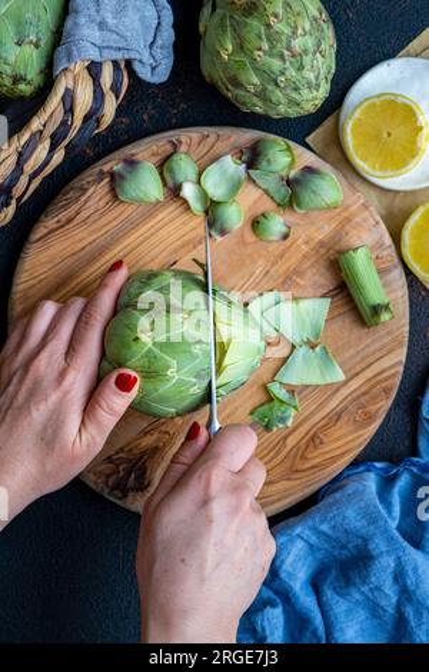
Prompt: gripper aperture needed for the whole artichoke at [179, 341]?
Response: 10.3 centimeters

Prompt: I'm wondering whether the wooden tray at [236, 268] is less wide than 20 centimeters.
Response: nope

